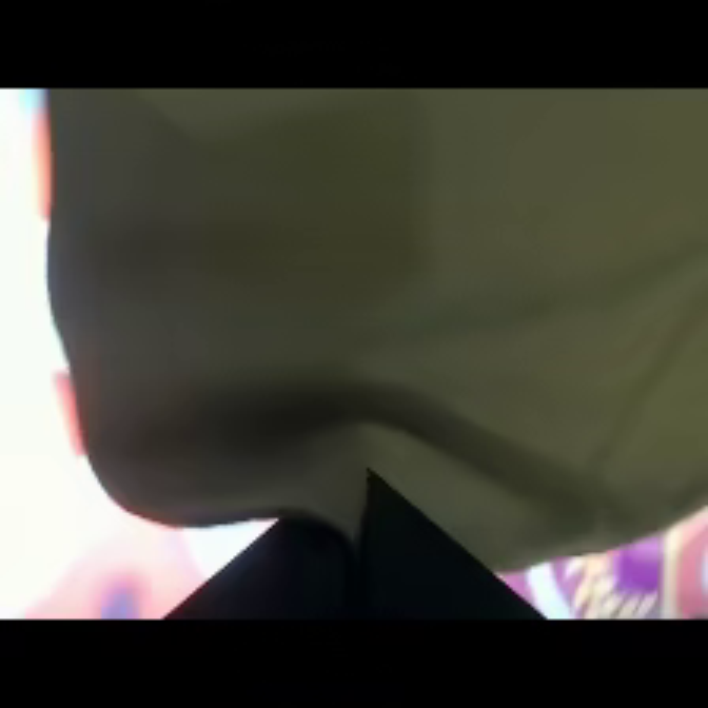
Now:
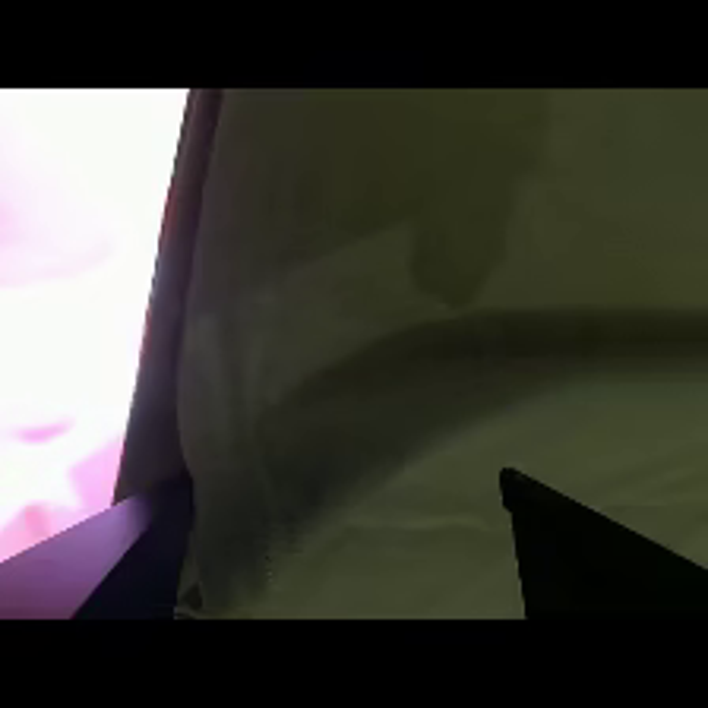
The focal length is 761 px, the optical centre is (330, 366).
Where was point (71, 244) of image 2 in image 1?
out of view
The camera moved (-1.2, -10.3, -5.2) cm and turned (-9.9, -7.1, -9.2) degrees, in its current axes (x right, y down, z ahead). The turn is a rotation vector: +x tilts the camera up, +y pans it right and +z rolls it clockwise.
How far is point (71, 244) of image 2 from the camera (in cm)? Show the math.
In image 1: out of view, so can't triangulate
Depth by eye ≈ 16.0 cm
